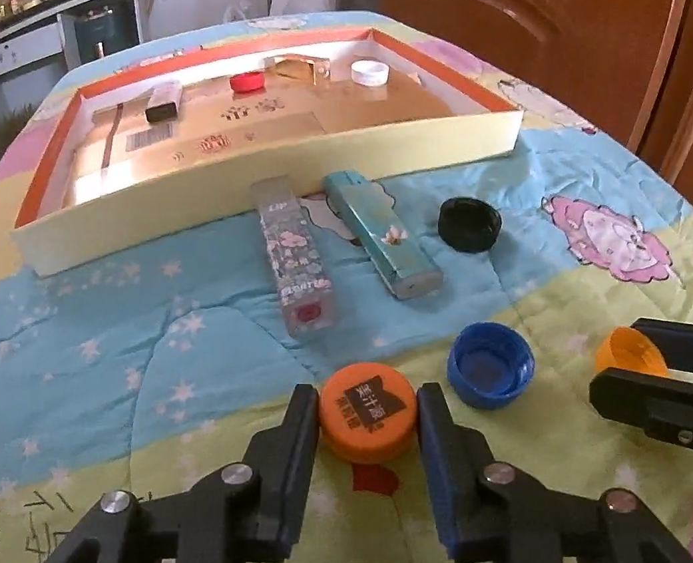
depth reading for the spot at (141, 174):
22.8 cm
depth reading for the spot at (498, 392):
13.4 cm
depth reading for the spot at (591, 386):
11.8 cm
depth reading for the spot at (447, 54):
42.0 cm
